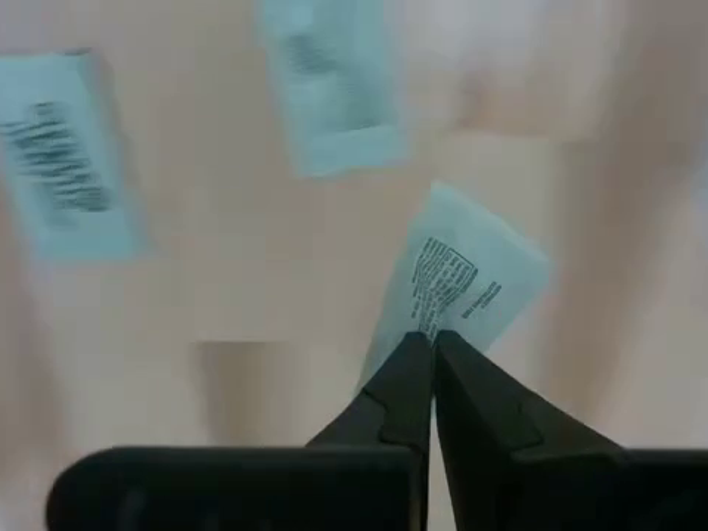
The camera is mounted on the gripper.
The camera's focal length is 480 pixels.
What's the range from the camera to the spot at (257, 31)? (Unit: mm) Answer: 139 mm
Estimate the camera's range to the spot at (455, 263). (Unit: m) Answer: 0.11 m
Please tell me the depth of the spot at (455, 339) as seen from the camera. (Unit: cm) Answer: 10 cm
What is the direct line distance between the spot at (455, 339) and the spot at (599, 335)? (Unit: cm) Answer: 11 cm
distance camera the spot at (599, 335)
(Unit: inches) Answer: 7 in
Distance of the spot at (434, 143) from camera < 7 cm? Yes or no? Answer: No
